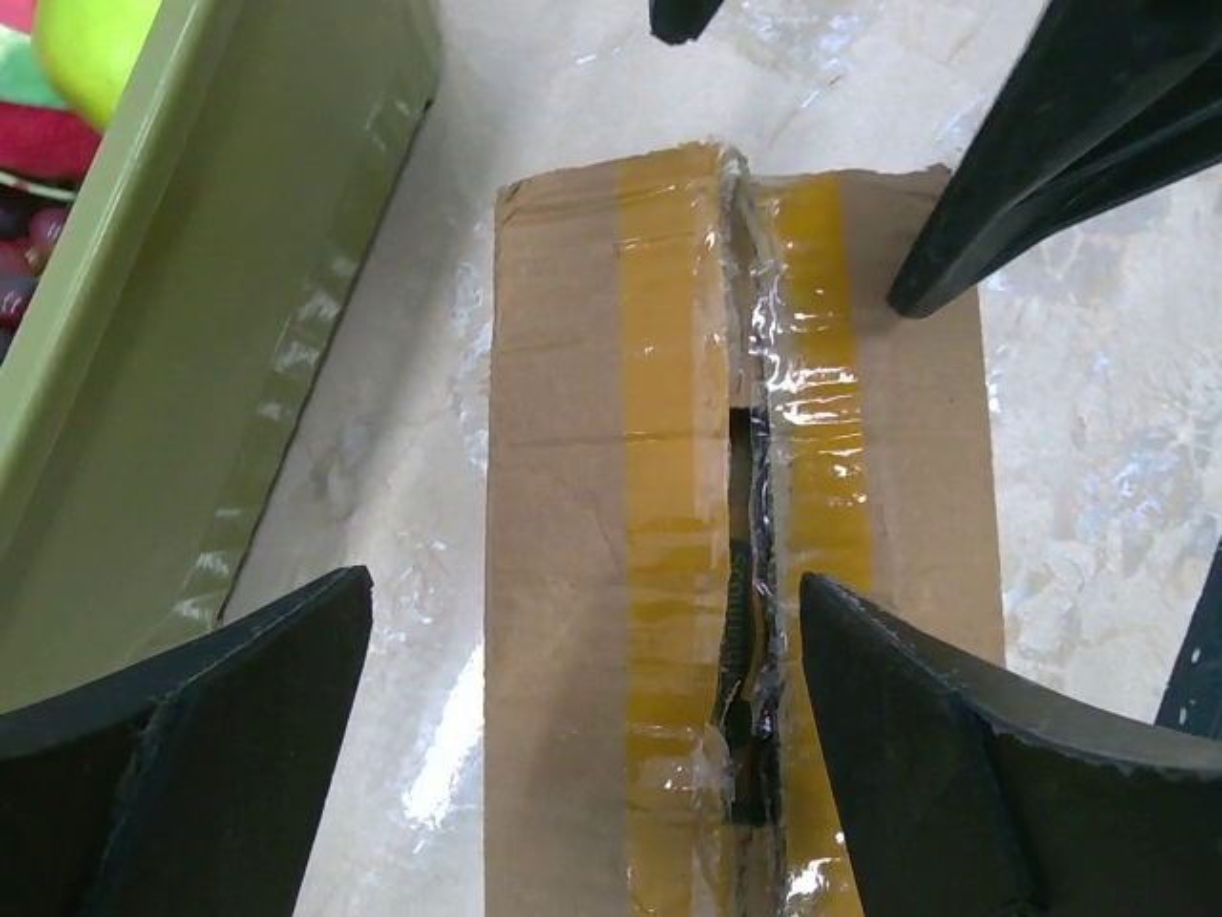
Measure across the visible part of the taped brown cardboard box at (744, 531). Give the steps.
True size ~ 11.3 cm
Edge pixels: (489, 531), (995, 531)
Size in the image = 995 - 489 = 506 px
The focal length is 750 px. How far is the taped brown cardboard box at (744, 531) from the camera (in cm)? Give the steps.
Distance from the camera = focal length * true size / size in the image = 750 * 11.3 / 506 = 16.7 cm
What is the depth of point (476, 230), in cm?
31.9
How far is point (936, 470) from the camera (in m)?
0.165
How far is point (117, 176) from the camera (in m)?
0.147
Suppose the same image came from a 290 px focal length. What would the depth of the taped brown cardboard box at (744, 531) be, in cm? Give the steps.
Distance from the camera = focal length * true size / size in the image = 290 * 11.3 / 506 = 6.5 cm
